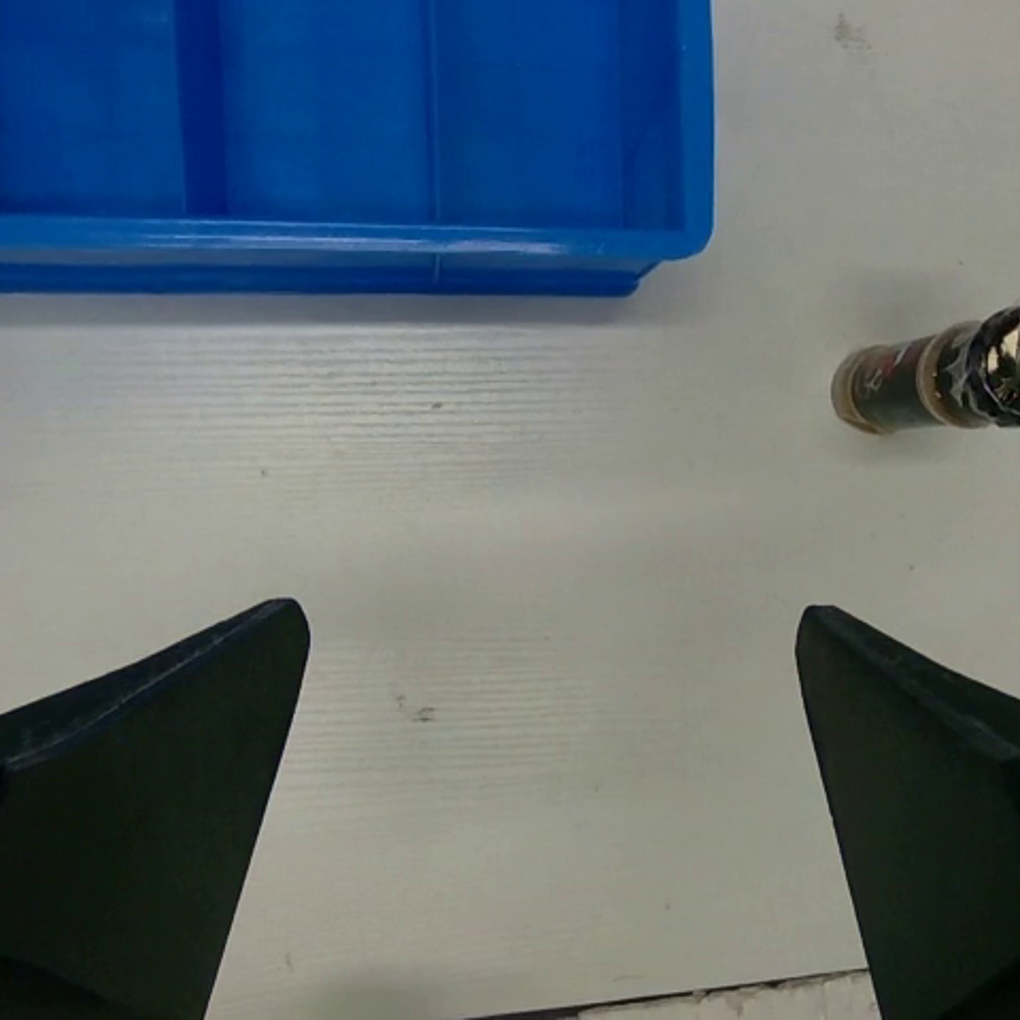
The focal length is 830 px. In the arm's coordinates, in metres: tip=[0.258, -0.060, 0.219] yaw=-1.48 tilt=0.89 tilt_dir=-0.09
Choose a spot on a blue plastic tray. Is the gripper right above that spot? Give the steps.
Blue plastic tray: at (489, 147)
Going straight down, the gripper lands at: (465, 557)
Gap right in the picture: about 0.009 m
Gap up in the picture: about 0.170 m
Picture right, in the arm's axes = (cos(yaw), sin(yaw)) = (cos(-1.48), sin(-1.48)) = (0.091, -0.996)
Picture up, in the arm's axes = (-sin(yaw), cos(yaw)) = (0.996, 0.091)
Move = gap right * picture right + gap up * picture up = 0.009 * (0.091, -0.996) + 0.170 * (0.996, 0.091) = (0.170, 0.007) m
New position = tip + move = (0.258, -0.060) + (0.170, 0.007) = (0.428, -0.053) m
Distance to move = sqrt(0.170^2 + 0.007^2) = 0.170 m
Lined up (within 0.02 m)? 0.170 >= 0.02, so no
